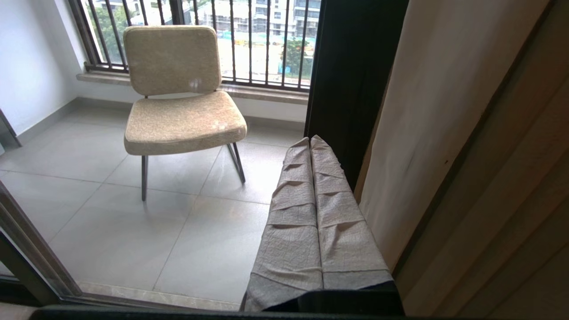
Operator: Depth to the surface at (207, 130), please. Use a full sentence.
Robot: The surface at (207, 130) lies at roughly 1490 mm from the camera.
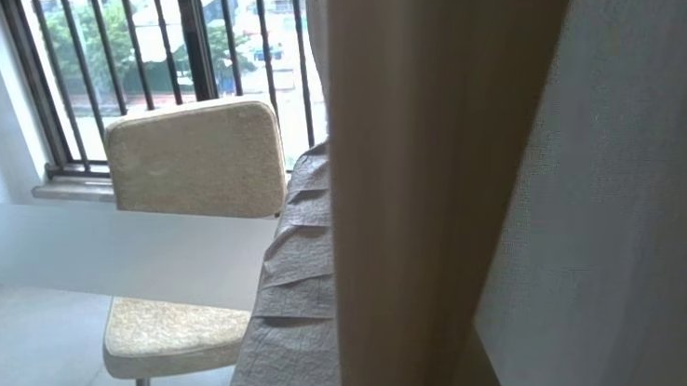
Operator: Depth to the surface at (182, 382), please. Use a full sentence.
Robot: The surface at (182, 382) lies at roughly 1818 mm from the camera.
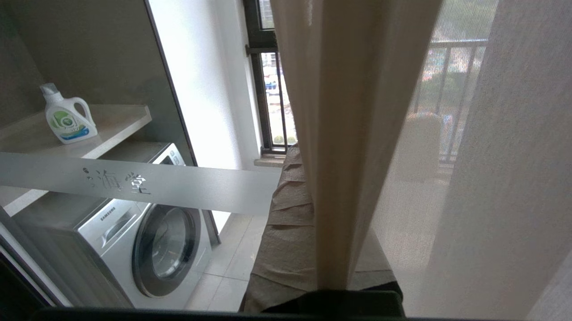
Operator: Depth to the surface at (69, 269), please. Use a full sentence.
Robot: The surface at (69, 269) lies at roughly 935 mm from the camera.
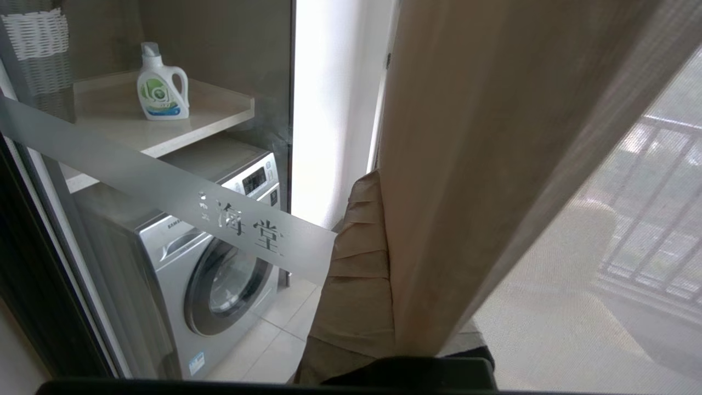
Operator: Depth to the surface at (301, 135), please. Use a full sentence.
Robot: The surface at (301, 135) lies at roughly 1466 mm from the camera.
